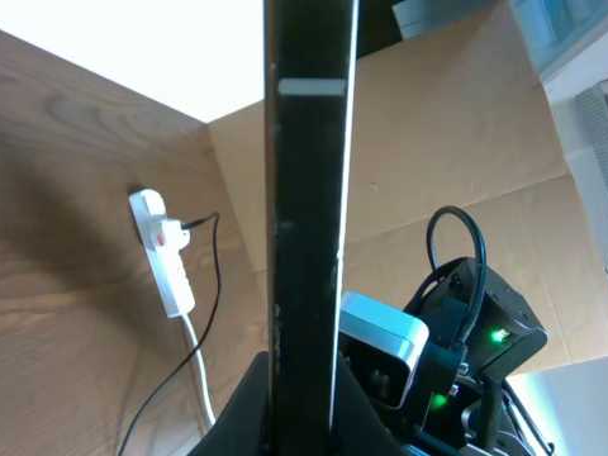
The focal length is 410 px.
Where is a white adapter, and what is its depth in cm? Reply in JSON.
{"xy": [165, 238], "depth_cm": 62.6}
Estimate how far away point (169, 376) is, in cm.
60.7
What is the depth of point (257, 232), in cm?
108.5
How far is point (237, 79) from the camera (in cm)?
90.1
